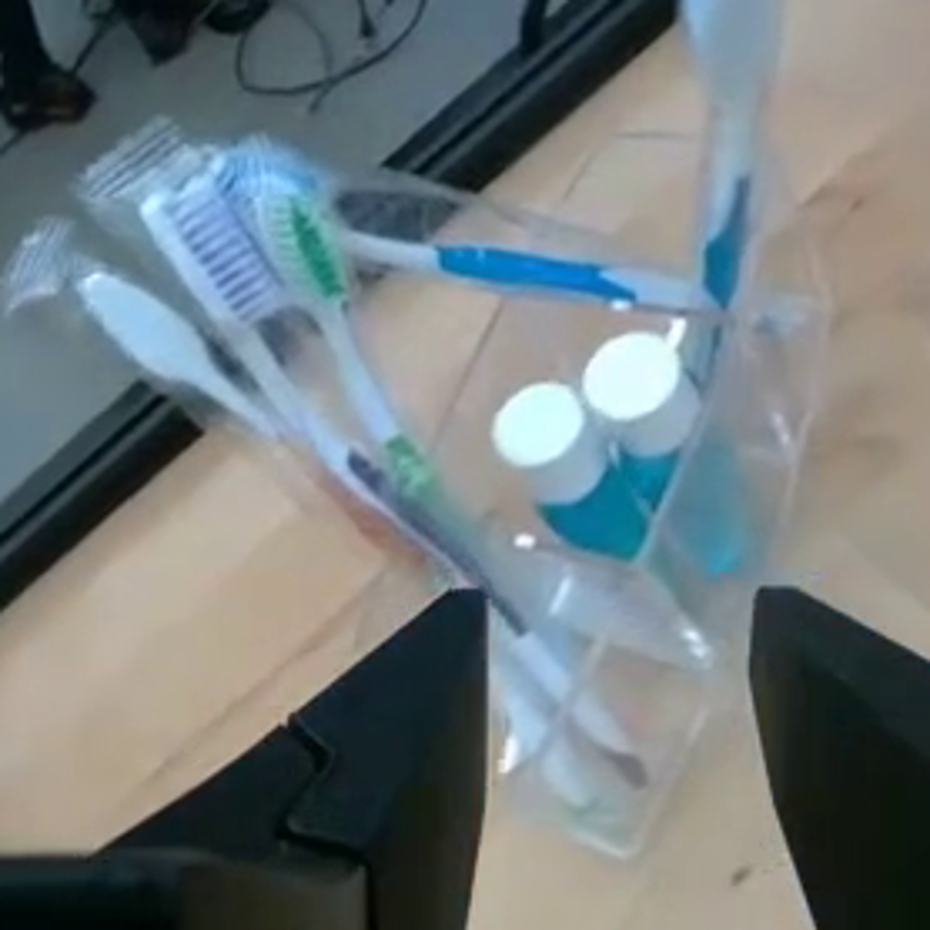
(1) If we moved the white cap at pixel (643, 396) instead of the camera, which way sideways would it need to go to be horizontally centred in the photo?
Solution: Left.
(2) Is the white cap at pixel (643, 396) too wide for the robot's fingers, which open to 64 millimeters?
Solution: No.
